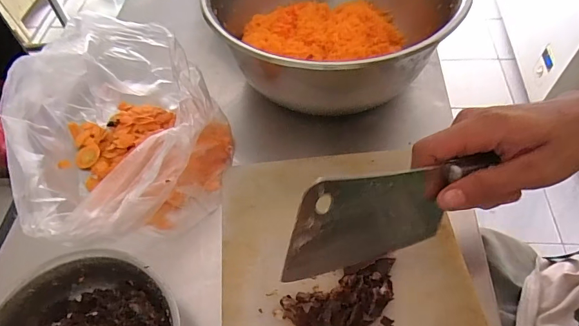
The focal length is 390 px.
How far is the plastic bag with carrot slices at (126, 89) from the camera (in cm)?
42.3
